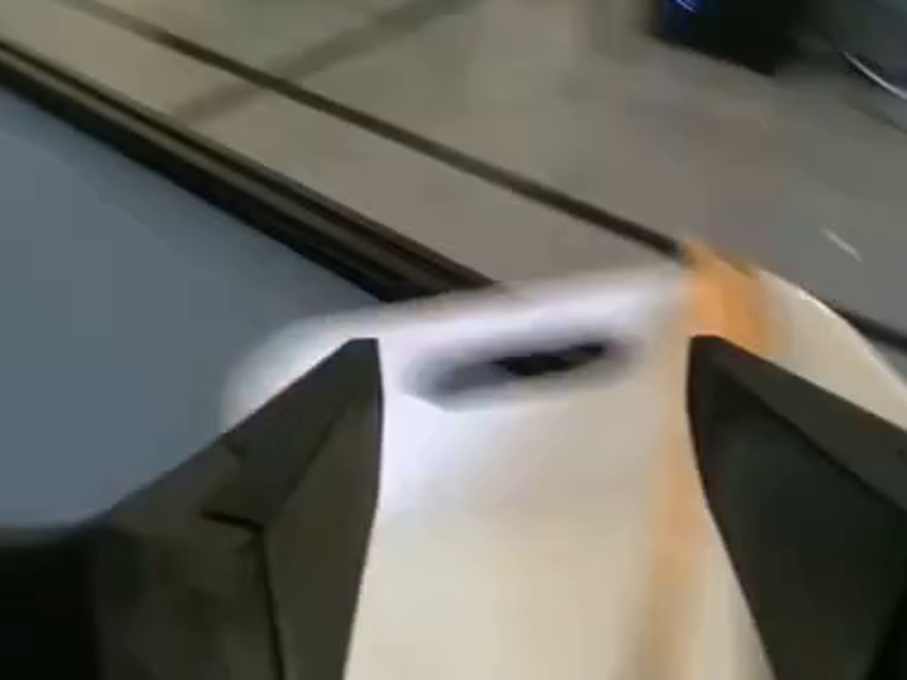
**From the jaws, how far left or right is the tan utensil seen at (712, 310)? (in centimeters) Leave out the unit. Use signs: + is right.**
+5.5

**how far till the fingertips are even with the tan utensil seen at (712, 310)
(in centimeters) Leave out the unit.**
8.2

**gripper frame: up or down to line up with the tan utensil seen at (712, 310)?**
down

